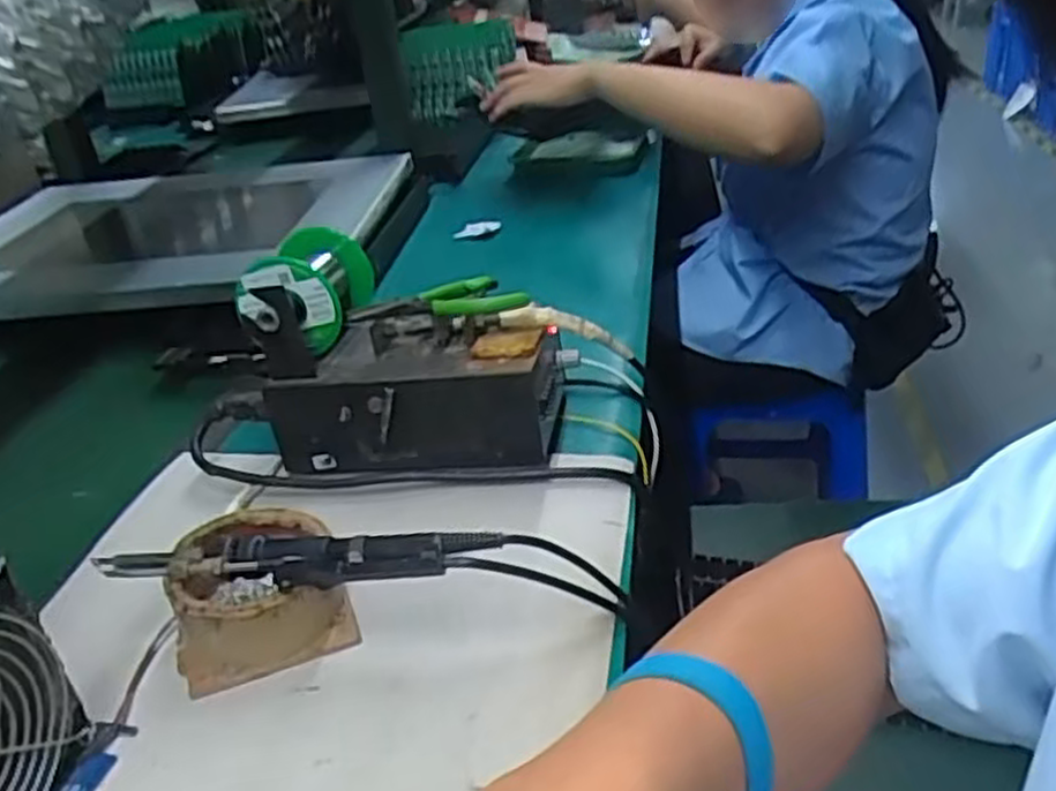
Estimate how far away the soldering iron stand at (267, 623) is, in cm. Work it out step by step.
Edges: (176, 652), (350, 594)
True size across the view: about 9.8 cm
Size in the image = sqrt((350 - 176)^2 + (652 - 594)^2) = 183 px
Focal length: about 890 px
Distance from the camera = focal length * true size / size in the image = 890 * 9.8 / 183 = 47.7 cm
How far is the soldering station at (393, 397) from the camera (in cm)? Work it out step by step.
Edges: (263, 399), (562, 391)
True size across the view: about 20.1 cm
Size in the image = sqrt((562 - 263)^2 + (399 - 391)^2) = 299 px
Distance from the camera = focal length * true size / size in the image = 890 * 20.1 / 299 = 59.8 cm
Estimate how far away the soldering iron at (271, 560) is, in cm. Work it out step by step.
Edges: (91, 560), (448, 560)
True size across the view: about 17.7 cm
Size in the image = 448 - 91 = 357 px
Distance from the camera = focal length * true size / size in the image = 890 * 17.7 / 357 = 44.1 cm
